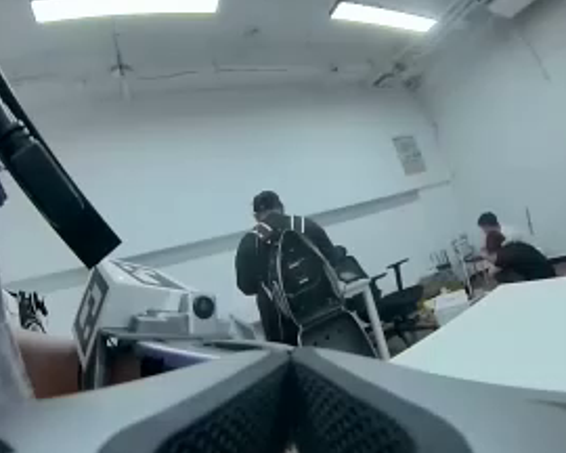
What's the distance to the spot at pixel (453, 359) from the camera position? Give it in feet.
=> 2.1 feet.
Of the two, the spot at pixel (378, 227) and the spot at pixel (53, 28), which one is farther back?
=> Farther: the spot at pixel (378, 227)
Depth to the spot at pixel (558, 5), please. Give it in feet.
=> About 7.4 feet from the camera.
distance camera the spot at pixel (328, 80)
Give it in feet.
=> It's roughly 12.3 feet from the lens.
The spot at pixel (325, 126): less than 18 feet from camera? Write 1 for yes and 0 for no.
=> 1
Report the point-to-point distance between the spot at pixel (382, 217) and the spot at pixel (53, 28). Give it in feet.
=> Close to 12.7 feet.
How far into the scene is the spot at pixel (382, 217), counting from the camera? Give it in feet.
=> About 12.1 feet.
